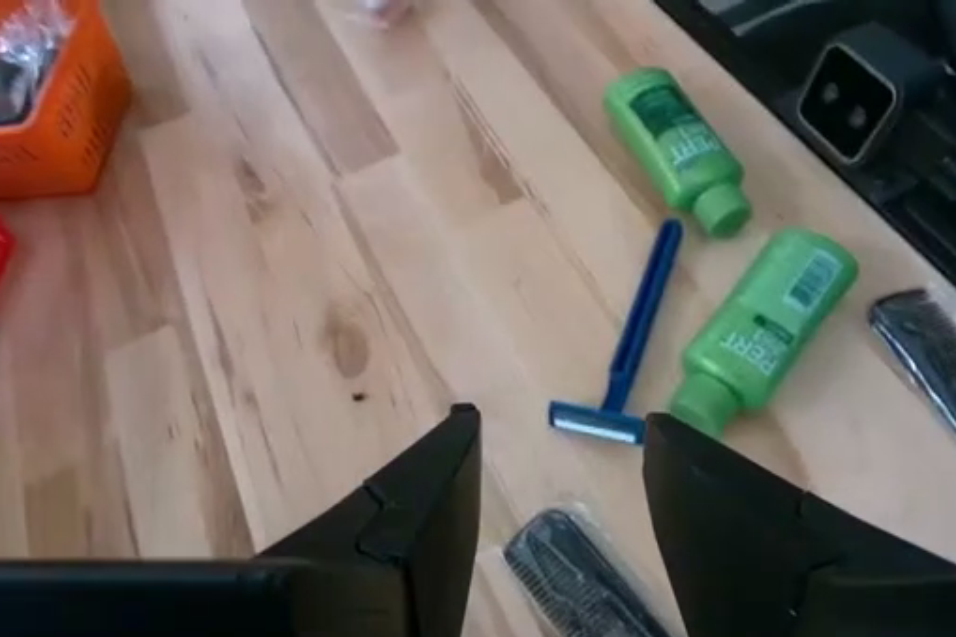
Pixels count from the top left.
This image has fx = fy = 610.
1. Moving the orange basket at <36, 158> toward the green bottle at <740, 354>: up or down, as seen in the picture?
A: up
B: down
B: down
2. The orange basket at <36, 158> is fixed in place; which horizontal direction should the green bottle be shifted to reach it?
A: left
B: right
A: left
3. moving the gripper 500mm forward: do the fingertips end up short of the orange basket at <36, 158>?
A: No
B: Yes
A: No
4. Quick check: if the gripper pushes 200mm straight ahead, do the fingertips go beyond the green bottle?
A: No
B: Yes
B: Yes
